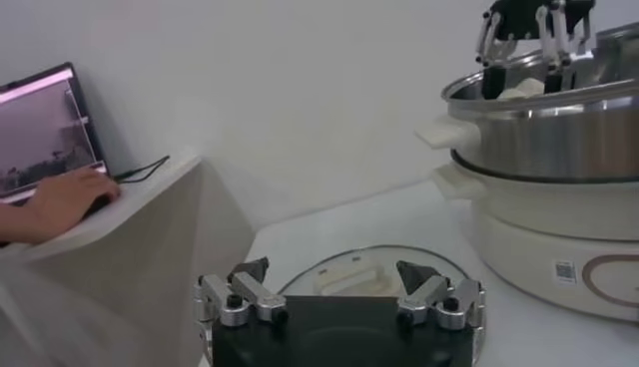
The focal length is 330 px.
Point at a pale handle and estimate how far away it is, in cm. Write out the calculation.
Location: (457, 186)
Edge pixels: (448, 199), (464, 173)
Size in the image = sqrt((464 - 448)^2 + (199 - 173)^2) = 31 px
True size ≈ 3.4 cm
Depth = focal length * true size / size in the image = 330 * 3.4 / 31 = 36.2 cm
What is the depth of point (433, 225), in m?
0.54
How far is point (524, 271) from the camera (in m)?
0.34
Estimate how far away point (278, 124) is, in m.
0.68
